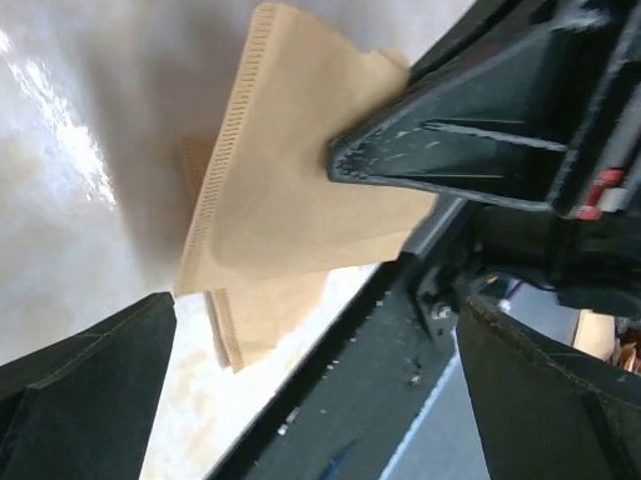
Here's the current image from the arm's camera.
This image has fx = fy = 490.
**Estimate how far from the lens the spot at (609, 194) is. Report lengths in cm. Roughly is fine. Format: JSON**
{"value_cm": 16}

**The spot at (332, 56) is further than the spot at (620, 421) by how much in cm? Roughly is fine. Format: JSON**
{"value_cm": 8}

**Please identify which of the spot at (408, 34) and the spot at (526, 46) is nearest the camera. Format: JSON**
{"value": "spot at (526, 46)"}

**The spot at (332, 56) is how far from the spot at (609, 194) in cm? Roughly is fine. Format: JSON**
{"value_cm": 10}

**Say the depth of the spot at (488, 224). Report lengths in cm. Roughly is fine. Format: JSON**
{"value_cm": 37}

